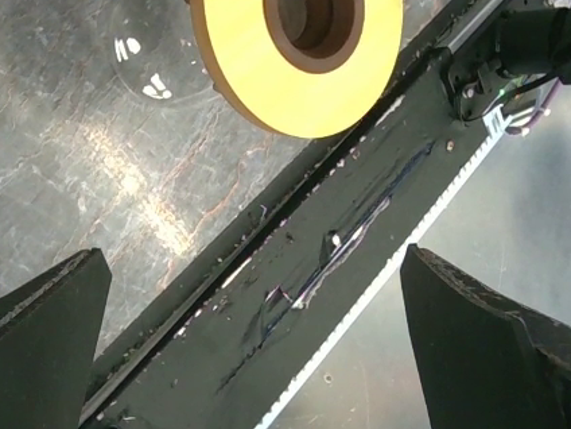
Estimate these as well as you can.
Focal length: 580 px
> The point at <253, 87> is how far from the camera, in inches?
~9.7 inches
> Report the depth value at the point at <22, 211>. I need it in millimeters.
~334 millimeters
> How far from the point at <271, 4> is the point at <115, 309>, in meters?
~0.231 meters
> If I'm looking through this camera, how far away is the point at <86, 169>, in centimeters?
~35.4 centimeters
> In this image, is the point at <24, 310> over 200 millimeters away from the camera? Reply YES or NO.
NO
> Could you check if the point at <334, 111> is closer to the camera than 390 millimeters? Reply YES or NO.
YES
